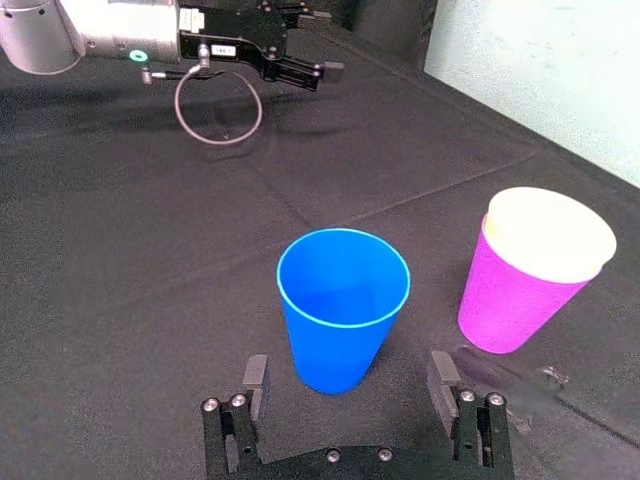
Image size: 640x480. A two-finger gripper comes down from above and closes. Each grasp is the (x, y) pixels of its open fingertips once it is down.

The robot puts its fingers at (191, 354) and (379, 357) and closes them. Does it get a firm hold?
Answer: No

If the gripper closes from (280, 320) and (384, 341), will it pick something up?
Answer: No

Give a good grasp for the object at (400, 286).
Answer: [[258, 298], [419, 322]]

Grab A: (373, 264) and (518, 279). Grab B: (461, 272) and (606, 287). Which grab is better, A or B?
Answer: B

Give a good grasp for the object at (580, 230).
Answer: [[459, 228], [606, 300]]

